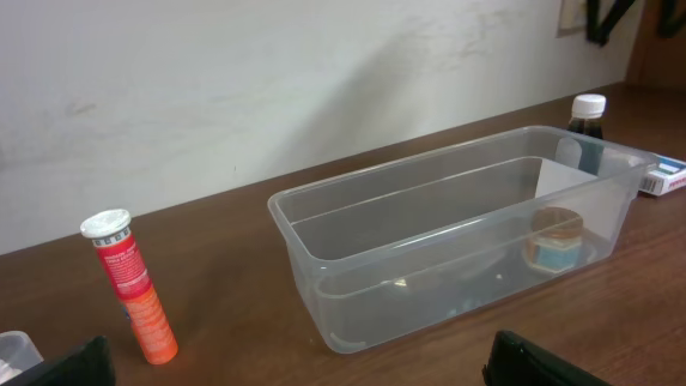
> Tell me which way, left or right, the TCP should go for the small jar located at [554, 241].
right
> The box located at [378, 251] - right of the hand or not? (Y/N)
Y
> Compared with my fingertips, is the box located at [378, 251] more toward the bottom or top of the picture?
top
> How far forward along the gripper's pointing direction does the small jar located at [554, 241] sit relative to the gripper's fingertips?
roughly 22.0 cm
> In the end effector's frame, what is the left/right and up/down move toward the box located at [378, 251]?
right by 5.2 cm, down by 6.7 cm
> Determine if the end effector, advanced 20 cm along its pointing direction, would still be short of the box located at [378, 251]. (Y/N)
N
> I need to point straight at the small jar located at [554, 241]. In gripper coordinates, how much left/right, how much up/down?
right by 21.7 cm, down by 9.4 cm
